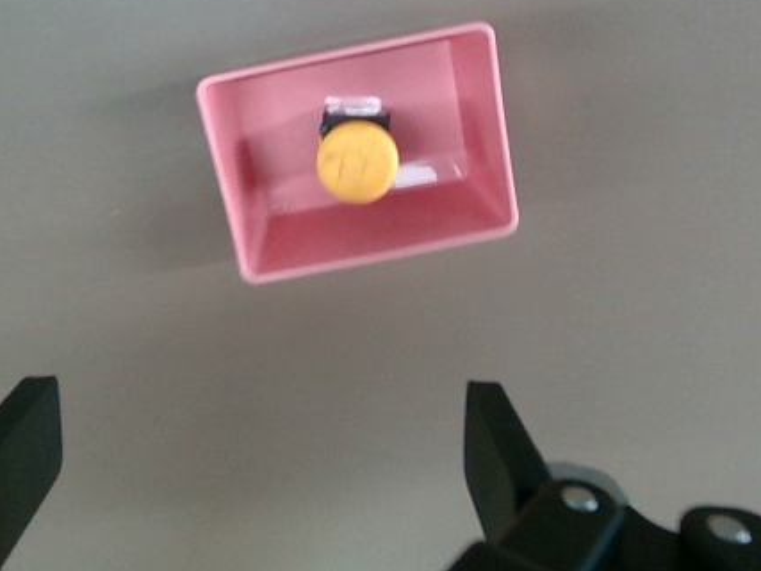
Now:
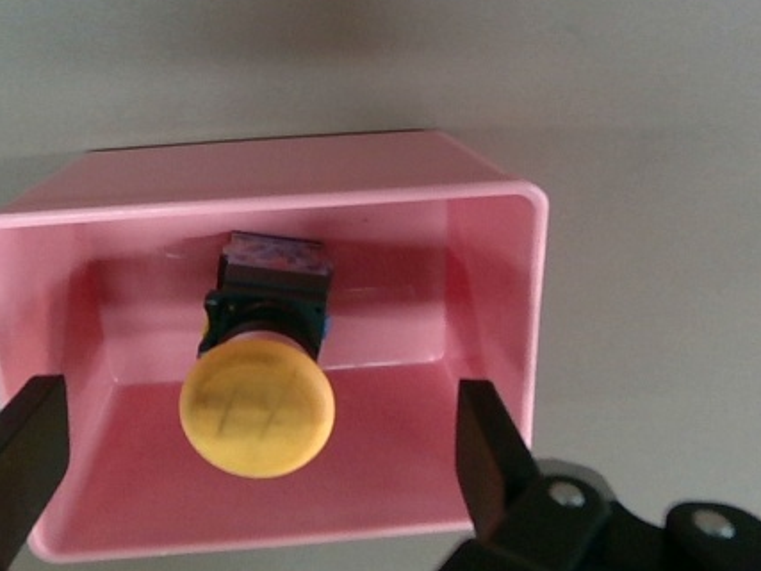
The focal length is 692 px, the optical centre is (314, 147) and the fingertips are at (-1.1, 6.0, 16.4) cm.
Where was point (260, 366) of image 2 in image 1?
[356, 133]
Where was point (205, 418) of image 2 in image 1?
[331, 168]
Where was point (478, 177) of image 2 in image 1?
[456, 28]
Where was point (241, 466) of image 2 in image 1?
[353, 194]
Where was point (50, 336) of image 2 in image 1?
[238, 173]
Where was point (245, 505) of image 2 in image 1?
[357, 249]
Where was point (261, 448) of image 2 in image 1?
[362, 182]
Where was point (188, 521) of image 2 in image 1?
[325, 258]
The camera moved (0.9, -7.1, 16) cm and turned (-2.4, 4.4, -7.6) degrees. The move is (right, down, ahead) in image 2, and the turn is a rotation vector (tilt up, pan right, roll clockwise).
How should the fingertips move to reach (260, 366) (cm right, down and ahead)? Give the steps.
In image 1: (356, 133)
Lens distortion: small
Without the rotation = (356, 133) rotated by (2.4, -4.4, 7.6) degrees = (306, 106)
Parallax in y = 106 - 366 = -260 px
Pixels from centre = 106 - 147 = -41 px
Depth = (focal length × move down - pixels from centre × move ahead) / parallax = (692 × (-7.1) - (-41) × 16) / (-260) = (-4913.2 - (-656)) / (-260) = -4257.2 / (-260) = 16.4 cm
Right of the camera = (x - centre x) × depth / focal length = (260 - 314) × 16.4 / 692 = -1.3 cm
Down from the camera = (y - centre y) × depth / focal length = (366 - 147) × 16.4 / 692 = 5.2 cm
Offset = (right, down, depth) - fingertips = (-1.3, 5.2, 16.4) - (-1.1, 6.0, 16.4) = (-0.2, -0.8, 0.0) cm
Between the fingers? yes
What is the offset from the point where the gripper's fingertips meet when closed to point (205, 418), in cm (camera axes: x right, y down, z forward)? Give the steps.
In image 1: (331, 168)
Lens distortion: small
Without the rotation = (331, 168) rotated by (2.4, -4.4, 7.6) degrees = (277, 138)
Parallax in y = 138 - 418 = -280 px
Pixels from centre = 138 - 147 = -9 px
Depth = (focal length × move down - pixels from centre × move ahead) / parallax = (692 × (-7.1) - (-9) × 16) / (-280) = (-4913.2 - (-144)) / (-280) = -4769.2 / (-280) = 17.0 cm
Right of the camera = (x - centre x) × depth / focal length = (205 - 314) × 17.0 / 692 = -2.7 cm
Down from the camera = (y - centre y) × depth / focal length = (418 - 147) × 17.0 / 692 = 6.7 cm
Offset = (right, down, depth) - fingertips = (-2.7, 6.7, 17.0) - (-1.1, 6.0, 16.4) = (-1.6, 0.7, 0.6) cm
Between the fingers? maybe
